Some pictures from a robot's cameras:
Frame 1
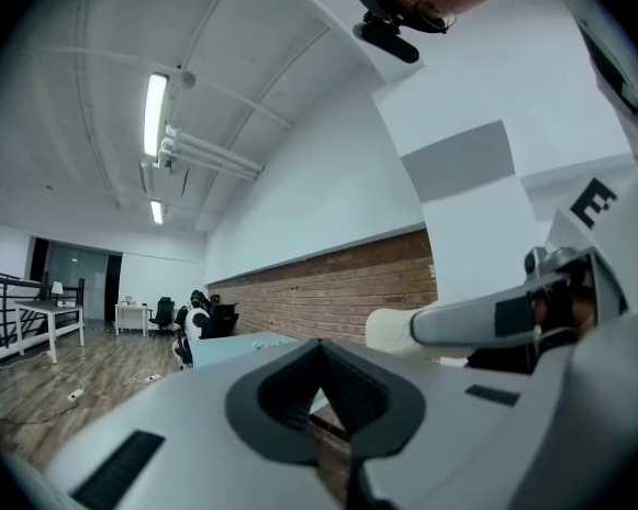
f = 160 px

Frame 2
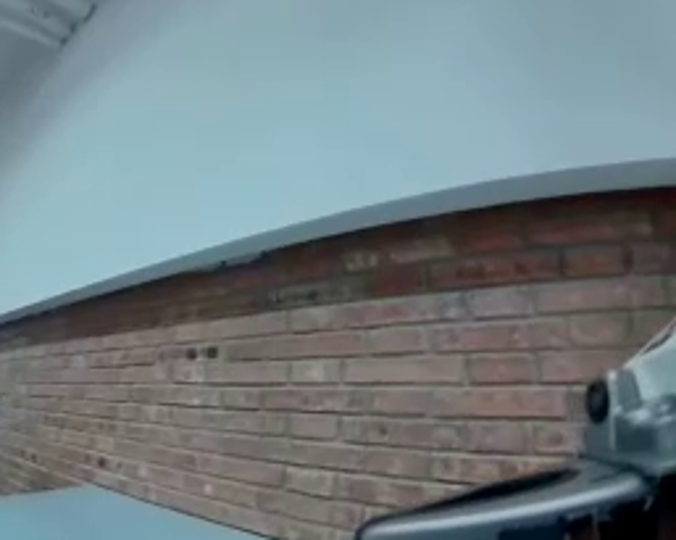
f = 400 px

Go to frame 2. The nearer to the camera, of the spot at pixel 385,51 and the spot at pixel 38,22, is the spot at pixel 385,51.
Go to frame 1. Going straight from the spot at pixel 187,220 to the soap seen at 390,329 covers 542 cm.
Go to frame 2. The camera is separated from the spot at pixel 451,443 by 73 cm.
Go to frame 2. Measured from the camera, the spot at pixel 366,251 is 90 cm away.
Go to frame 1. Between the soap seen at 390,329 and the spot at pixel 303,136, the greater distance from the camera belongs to the spot at pixel 303,136.
